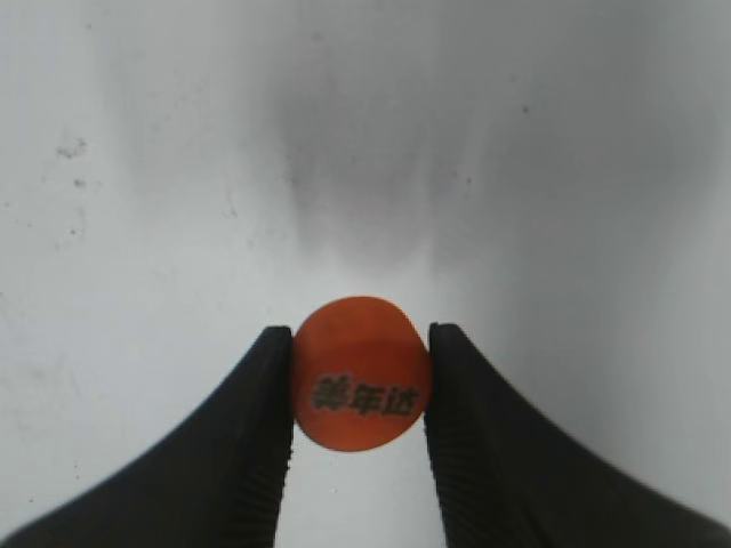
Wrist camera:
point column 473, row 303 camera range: 15.5 centimetres
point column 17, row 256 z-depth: 15.6 centimetres
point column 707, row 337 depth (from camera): 15.5 centimetres
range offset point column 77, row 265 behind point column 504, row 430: 7.7 centimetres
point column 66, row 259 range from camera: 15.5 centimetres
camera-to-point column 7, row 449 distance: 18.9 centimetres
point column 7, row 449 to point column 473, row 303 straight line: 16.2 centimetres
